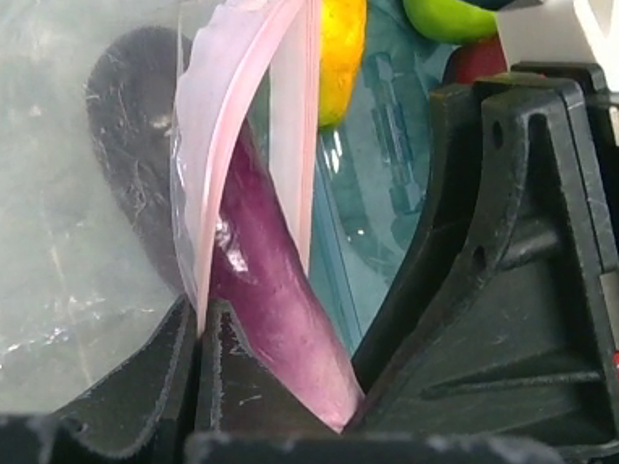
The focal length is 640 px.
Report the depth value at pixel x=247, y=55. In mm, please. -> 150mm
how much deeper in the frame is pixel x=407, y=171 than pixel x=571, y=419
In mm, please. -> 238mm
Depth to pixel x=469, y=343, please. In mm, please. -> 184mm
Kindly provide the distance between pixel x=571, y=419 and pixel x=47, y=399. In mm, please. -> 215mm
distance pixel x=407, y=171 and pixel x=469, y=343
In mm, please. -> 253mm
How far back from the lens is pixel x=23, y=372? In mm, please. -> 273mm
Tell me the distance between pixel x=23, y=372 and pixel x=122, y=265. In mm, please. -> 68mm
